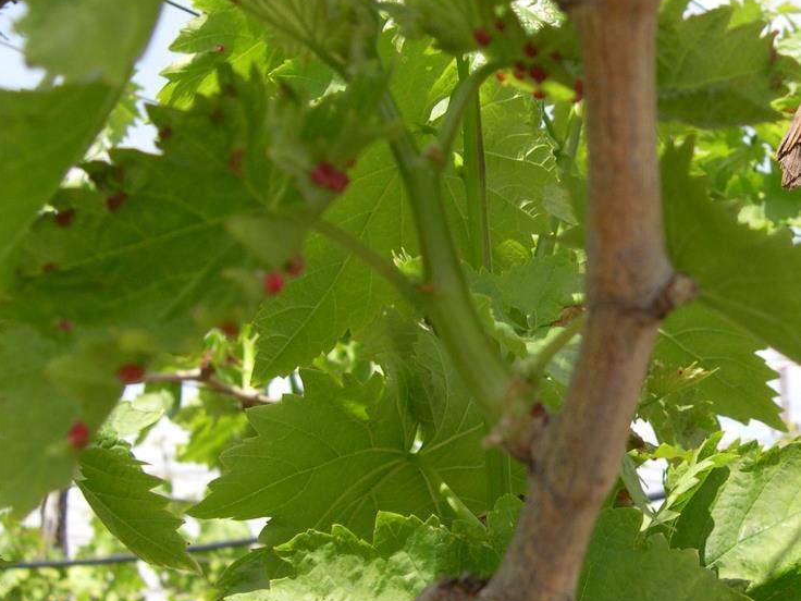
The green grape leaf seen at (188, 229) appears at a camera distance of 1.6 ft.
